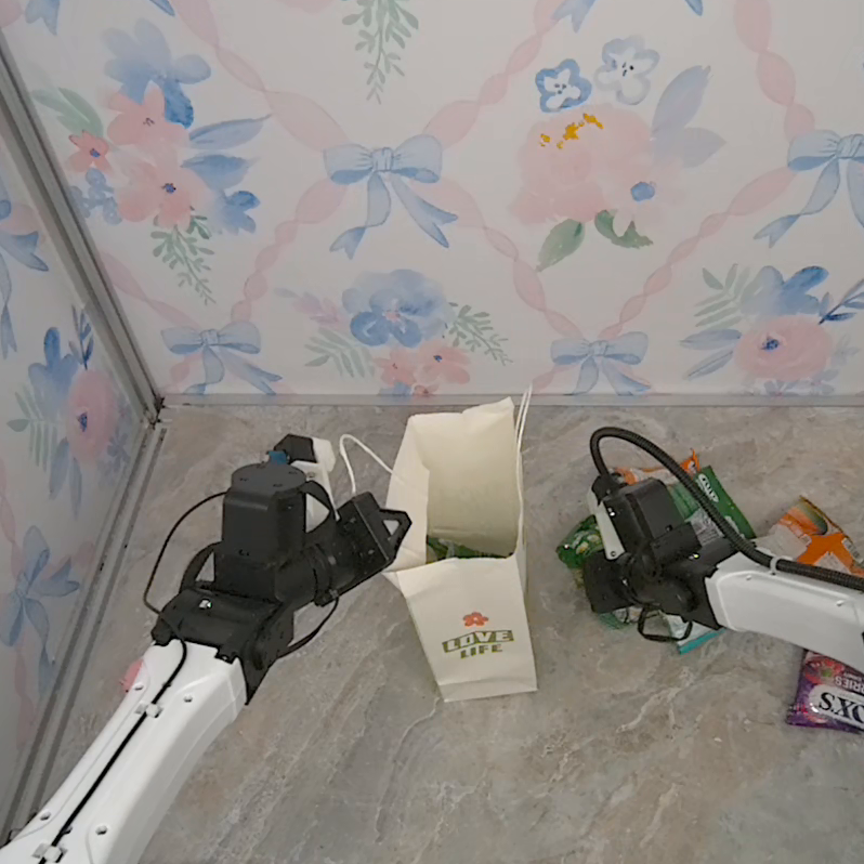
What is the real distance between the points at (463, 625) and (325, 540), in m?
0.19
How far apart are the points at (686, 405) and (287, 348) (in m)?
0.61
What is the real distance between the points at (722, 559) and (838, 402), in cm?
68.2
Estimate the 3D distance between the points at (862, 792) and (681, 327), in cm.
64.8
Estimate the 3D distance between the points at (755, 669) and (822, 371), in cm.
51.8
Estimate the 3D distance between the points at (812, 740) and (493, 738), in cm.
35.8
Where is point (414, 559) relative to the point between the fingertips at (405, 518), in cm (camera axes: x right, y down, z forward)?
1.0, 3.9, -1.7
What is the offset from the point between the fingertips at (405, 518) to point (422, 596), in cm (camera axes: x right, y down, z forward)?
2.2, 6.9, -6.0
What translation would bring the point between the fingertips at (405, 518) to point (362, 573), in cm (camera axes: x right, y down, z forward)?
-2.9, 4.5, -8.8
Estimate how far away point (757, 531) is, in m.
1.07
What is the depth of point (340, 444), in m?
0.74
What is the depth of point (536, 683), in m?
0.91
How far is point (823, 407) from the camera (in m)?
1.23
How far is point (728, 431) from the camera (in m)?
1.20
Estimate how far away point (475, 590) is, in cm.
76.5
